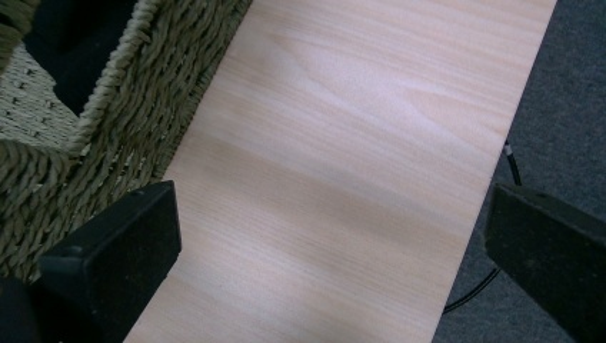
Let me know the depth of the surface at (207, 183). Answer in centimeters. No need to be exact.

Roughly 18 cm

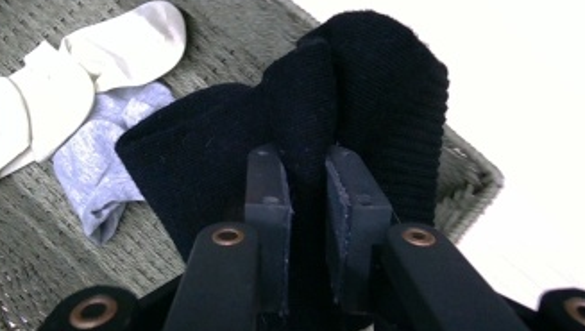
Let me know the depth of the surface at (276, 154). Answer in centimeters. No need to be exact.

Roughly 10 cm

